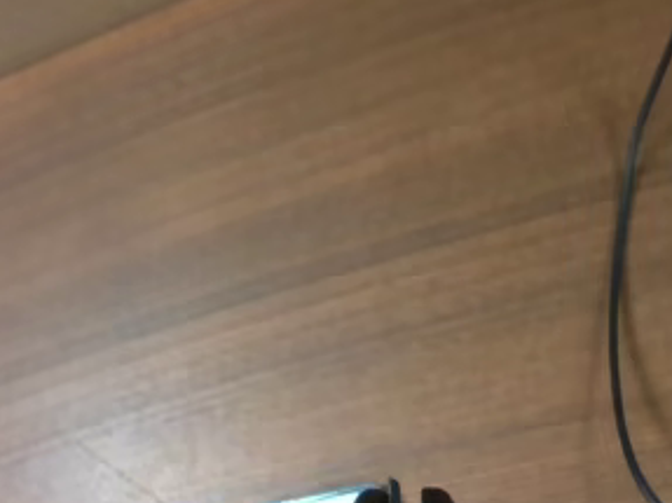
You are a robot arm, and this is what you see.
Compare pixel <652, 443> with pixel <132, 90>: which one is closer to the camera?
pixel <652, 443>

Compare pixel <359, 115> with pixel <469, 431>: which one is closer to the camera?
pixel <469, 431>

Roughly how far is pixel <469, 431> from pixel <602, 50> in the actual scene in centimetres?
20.9 centimetres

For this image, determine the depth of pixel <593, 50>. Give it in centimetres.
39.0 centimetres

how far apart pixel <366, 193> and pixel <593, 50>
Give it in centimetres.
14.3 centimetres

